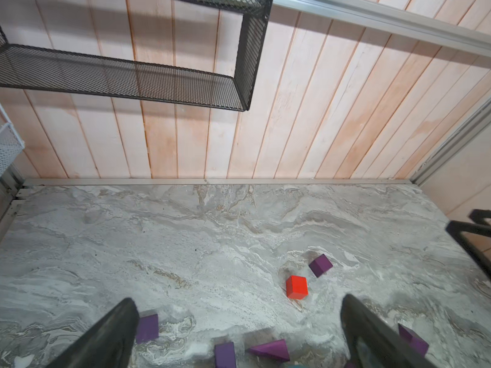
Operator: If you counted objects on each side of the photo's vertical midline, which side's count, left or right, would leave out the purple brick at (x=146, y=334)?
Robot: right
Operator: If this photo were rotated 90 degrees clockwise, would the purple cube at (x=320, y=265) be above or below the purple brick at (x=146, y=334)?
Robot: below
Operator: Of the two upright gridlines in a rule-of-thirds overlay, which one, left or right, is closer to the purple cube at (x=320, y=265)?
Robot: right
